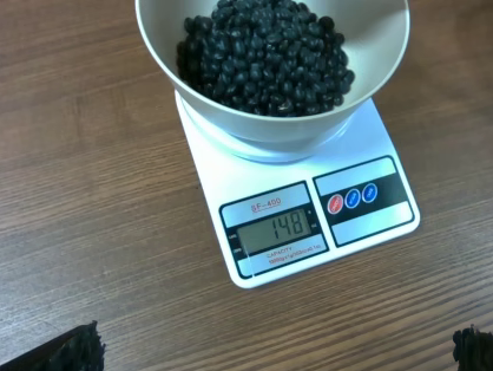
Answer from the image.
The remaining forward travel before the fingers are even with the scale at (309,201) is 19.0 cm.
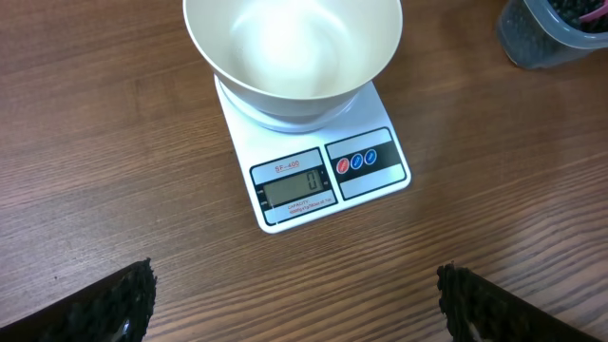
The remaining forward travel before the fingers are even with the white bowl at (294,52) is 24.3 cm.
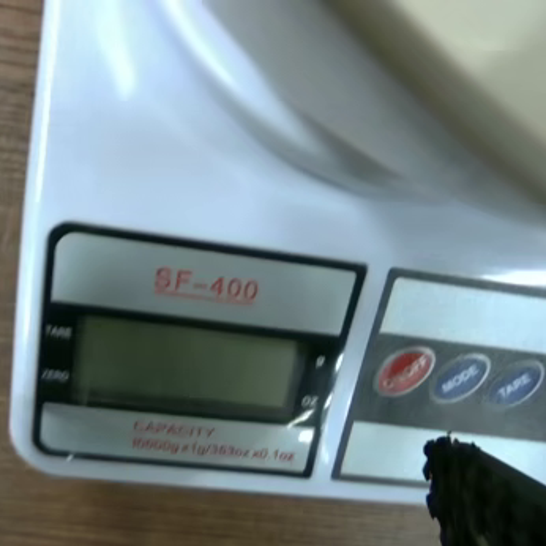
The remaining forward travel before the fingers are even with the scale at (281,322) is 2.8 cm.
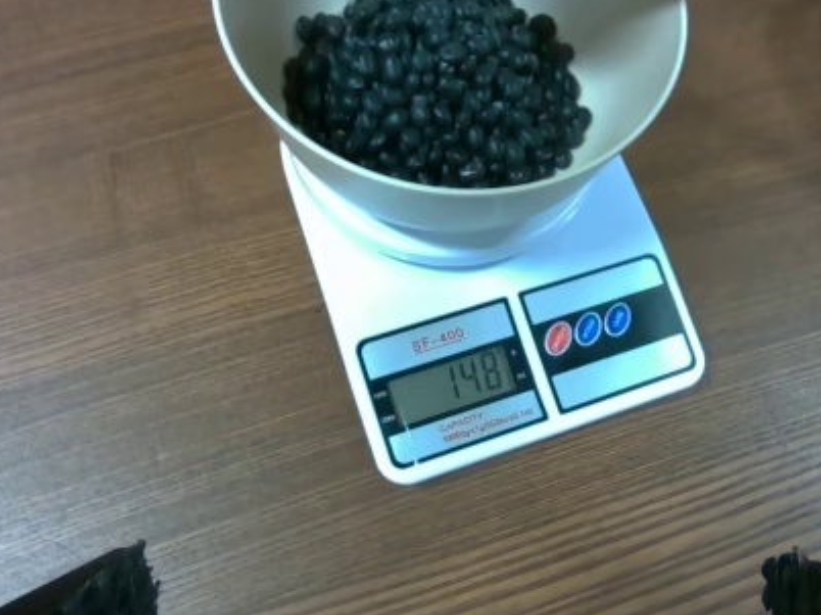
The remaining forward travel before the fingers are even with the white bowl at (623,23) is 23.8 cm.
